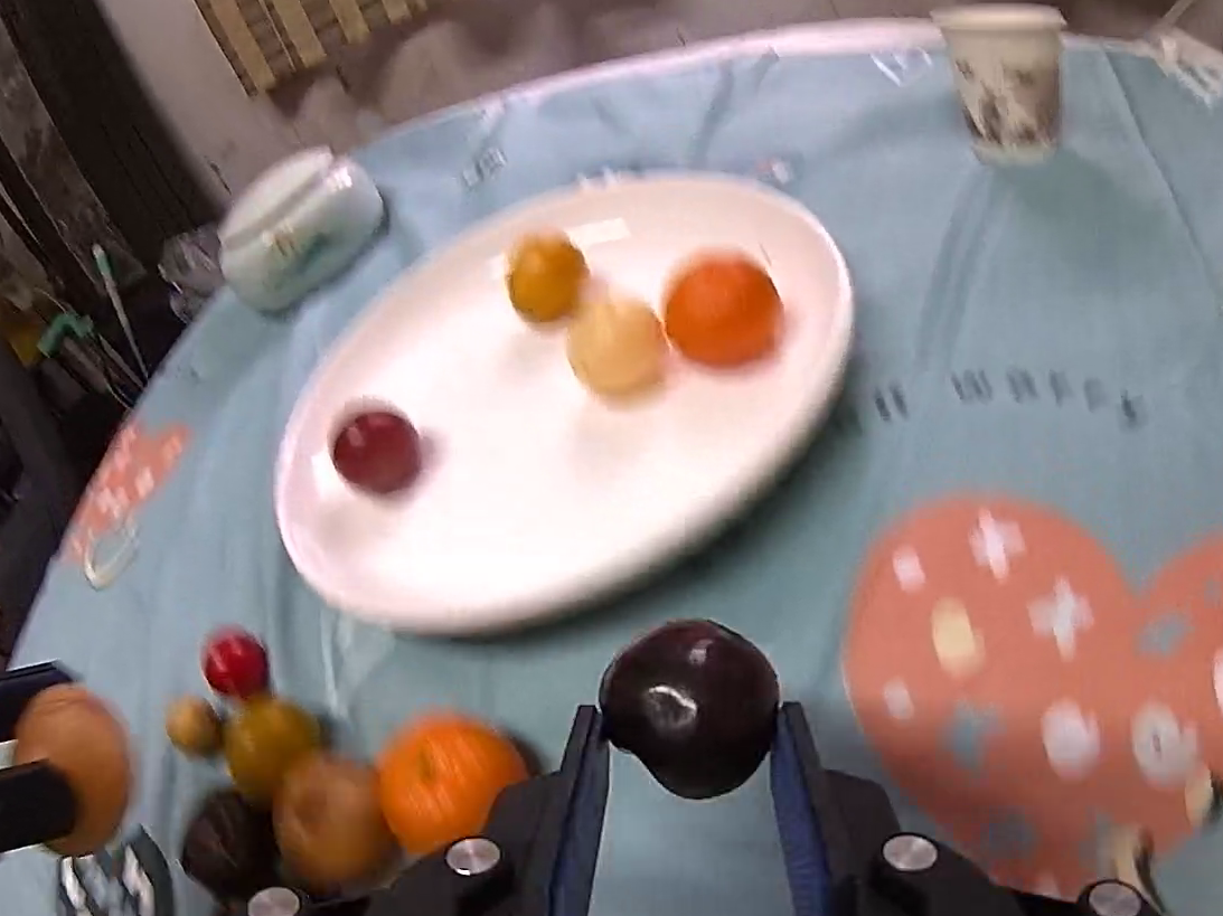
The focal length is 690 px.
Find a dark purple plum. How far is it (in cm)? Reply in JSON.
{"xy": [690, 721], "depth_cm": 10.7}
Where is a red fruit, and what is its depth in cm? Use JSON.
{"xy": [375, 452], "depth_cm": 25.0}
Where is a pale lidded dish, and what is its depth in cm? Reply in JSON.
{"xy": [299, 228], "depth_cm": 37.7}
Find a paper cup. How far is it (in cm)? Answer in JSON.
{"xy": [1003, 83], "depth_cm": 26.0}
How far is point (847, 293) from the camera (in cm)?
22.2
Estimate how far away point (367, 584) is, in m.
0.23
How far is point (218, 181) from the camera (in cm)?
113.4
